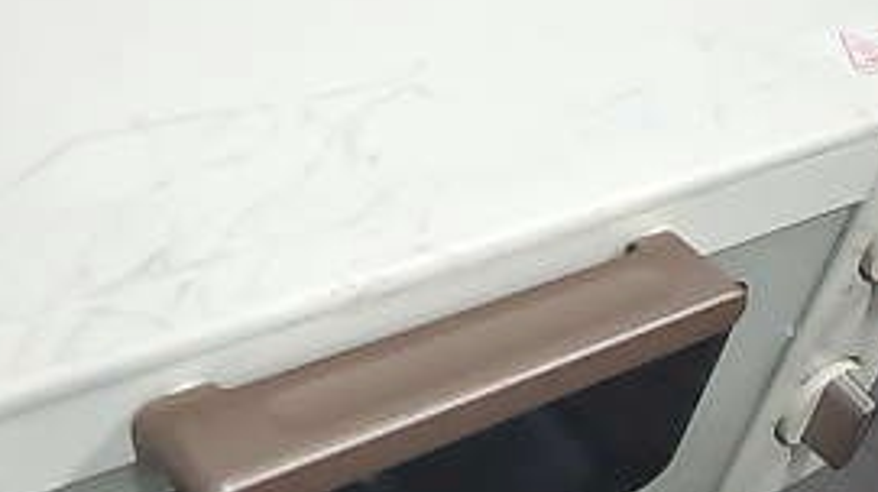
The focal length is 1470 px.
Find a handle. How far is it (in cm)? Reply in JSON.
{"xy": [439, 380], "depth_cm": 29.0}
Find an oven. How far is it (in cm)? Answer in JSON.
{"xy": [231, 98], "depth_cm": 31.4}
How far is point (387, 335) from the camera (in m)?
0.30
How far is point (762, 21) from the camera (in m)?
0.40
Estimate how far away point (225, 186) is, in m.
0.29
